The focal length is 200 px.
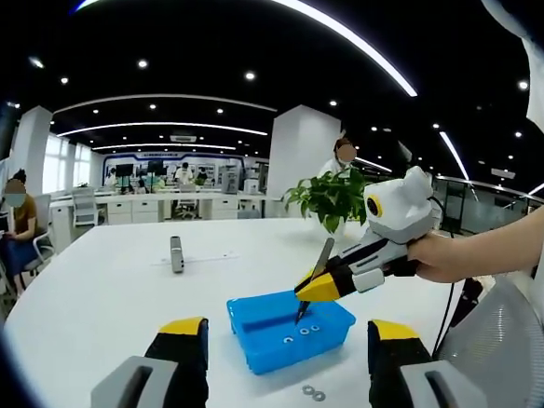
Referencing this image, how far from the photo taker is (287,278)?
0.470m

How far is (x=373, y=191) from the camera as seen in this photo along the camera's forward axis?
199 millimetres

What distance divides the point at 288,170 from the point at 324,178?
2.513 m

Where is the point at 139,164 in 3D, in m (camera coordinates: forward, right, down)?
(4.801, -3.954, -1.275)

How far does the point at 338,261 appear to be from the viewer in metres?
0.218

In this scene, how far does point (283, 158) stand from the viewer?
3.409 metres

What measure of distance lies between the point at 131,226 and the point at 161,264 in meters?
0.533

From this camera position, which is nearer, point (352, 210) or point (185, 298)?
point (185, 298)

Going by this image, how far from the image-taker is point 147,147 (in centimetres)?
482.2

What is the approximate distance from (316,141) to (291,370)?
3.323 meters

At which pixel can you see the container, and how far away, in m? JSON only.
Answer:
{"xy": [261, 343], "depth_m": 0.239}

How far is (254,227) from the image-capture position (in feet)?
3.313

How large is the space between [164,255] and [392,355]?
0.637 metres

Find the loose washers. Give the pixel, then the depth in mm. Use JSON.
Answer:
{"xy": [310, 392], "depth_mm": 149}

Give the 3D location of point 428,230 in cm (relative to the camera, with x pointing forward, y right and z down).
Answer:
(16.4, 17.0, 2.5)

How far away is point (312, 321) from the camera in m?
0.295

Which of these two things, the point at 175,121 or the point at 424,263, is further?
the point at 175,121

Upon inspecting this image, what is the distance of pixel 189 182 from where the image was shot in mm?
4847

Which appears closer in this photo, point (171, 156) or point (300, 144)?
point (300, 144)
